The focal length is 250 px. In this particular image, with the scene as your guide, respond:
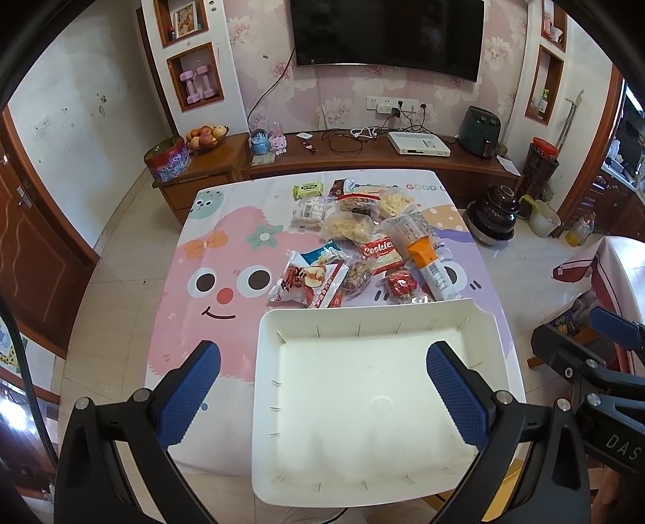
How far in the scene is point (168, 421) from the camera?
6.0 cm

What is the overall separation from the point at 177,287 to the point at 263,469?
37.1 cm

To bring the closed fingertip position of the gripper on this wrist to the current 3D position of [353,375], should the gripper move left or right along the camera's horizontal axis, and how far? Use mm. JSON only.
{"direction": "right", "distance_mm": 47}

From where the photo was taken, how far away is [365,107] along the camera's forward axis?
1.241m

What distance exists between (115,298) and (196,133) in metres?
1.154

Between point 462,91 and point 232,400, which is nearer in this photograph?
point 232,400

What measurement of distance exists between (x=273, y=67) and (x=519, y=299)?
1.877 metres

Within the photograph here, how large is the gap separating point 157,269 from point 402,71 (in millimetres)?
1900

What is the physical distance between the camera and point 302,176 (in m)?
0.604

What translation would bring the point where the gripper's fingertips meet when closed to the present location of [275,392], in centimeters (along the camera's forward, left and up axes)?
(18.0, 6.2, -12.9)

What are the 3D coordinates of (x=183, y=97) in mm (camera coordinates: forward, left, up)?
(1005, 798, 1022)

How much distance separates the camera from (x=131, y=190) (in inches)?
71.03

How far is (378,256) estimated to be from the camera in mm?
429

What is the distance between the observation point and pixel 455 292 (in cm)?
37.6

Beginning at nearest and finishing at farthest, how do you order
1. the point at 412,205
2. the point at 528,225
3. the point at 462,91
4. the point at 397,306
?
1. the point at 397,306
2. the point at 412,205
3. the point at 462,91
4. the point at 528,225

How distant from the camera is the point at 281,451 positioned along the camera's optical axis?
0.895ft

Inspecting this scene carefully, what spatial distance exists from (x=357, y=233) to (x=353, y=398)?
275 millimetres

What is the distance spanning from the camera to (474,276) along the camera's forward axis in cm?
40.7

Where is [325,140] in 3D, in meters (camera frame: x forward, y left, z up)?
(1.298, -0.024, 0.770)

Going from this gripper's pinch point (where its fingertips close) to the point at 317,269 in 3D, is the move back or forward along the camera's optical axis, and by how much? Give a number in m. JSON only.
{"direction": "forward", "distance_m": 0.231}

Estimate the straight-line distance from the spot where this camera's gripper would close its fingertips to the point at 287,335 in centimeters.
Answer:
23.8

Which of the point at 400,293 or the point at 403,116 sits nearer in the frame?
the point at 400,293

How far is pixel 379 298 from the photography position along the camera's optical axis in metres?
0.398

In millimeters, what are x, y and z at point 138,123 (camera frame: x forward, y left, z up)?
(1678, 1875, 1550)

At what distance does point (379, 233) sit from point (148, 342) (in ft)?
4.117

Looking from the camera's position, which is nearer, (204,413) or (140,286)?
(204,413)

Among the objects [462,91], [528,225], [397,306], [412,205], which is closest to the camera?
[397,306]
